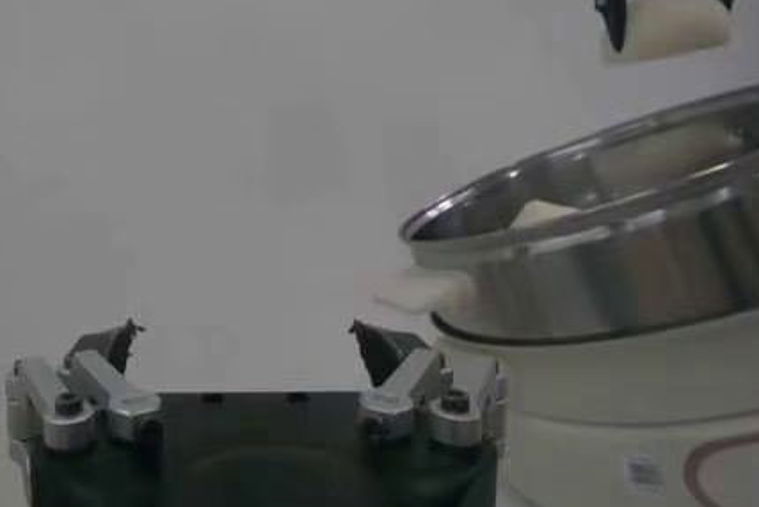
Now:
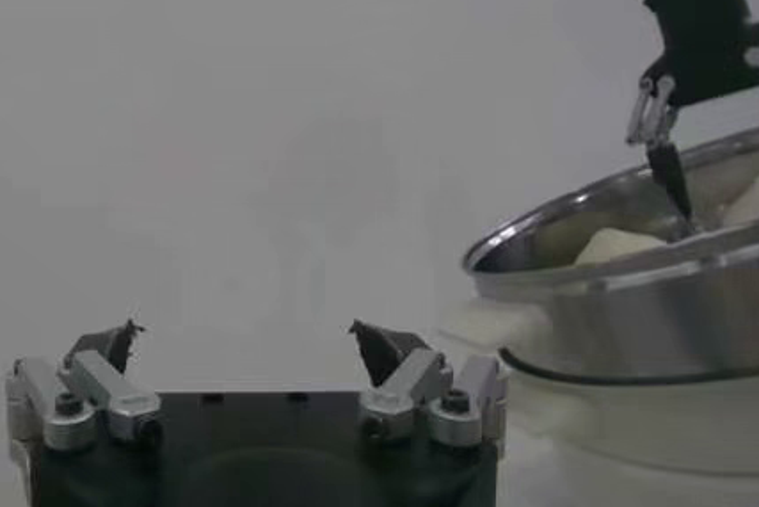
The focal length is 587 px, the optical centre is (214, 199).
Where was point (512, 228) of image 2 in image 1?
[449, 201]
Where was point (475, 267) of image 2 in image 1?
[412, 237]
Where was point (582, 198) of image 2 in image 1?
[513, 173]
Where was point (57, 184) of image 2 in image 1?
[5, 153]
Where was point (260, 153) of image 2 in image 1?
[211, 126]
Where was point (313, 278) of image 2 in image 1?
[262, 250]
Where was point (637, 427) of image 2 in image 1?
[551, 383]
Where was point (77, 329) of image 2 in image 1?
[25, 300]
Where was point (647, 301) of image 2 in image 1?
[563, 265]
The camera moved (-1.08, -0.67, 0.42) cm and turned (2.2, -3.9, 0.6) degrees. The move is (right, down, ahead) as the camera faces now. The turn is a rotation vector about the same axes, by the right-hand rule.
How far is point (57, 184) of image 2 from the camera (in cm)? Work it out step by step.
Match in image 1: (5, 153)
Lens distortion: small
With the camera's turn undone = (5, 153) rotated by (-2.2, 3.9, -0.6) degrees = (49, 178)
Disparity in x = 49 - 57 = -8 px, too small to triangulate
Estimated depth: about 63.9 cm
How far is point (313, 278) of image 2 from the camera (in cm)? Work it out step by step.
Match in image 1: (262, 250)
Lens distortion: small
With the camera's turn undone = (262, 250) rotated by (-2.2, 3.9, -0.6) degrees = (303, 273)
Disparity in x = 303 - 313 = -10 px
Pixels from centre = 303 - 214 = 89 px
Depth = (focal length * move right - pixels from centre * move ahead) / disparity = (587 * (-1.08) - 89 * 0.42) / (-10) = (-633.96 - 37.38) / (-10) = -671.34 / (-10) = 67.1 cm
